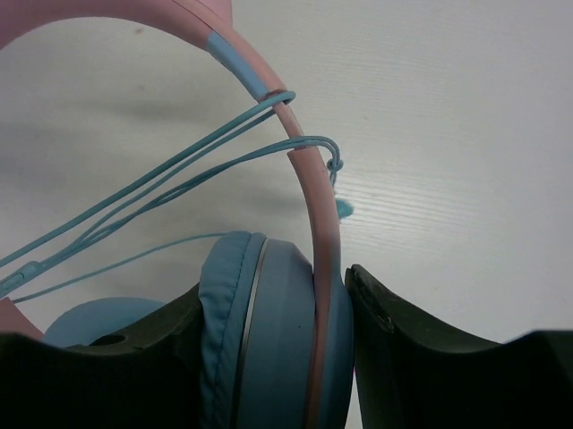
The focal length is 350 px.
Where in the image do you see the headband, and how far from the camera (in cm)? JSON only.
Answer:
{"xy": [315, 206], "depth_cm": 11.0}

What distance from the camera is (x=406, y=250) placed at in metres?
0.31

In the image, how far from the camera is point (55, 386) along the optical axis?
0.04 meters

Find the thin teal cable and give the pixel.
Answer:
[192, 180]

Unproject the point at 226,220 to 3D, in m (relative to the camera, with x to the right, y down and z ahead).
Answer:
(-0.055, 0.003, 0.303)

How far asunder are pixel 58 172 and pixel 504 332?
41.6 cm

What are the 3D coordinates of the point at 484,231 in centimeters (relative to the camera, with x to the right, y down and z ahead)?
(17.1, 1.3, 30.8)

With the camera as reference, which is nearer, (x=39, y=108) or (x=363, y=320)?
(x=363, y=320)

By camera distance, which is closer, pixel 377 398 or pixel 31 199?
pixel 377 398

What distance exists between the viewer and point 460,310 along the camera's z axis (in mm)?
311

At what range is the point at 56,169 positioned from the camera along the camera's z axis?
0.978 ft

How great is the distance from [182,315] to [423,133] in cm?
27.5

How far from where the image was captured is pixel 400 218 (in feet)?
1.00

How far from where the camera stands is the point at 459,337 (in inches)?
2.87

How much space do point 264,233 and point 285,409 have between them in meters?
0.21

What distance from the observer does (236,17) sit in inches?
11.64

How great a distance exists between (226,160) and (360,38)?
154mm

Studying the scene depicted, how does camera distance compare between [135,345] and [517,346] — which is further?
[135,345]

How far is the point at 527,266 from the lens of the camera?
1.019ft
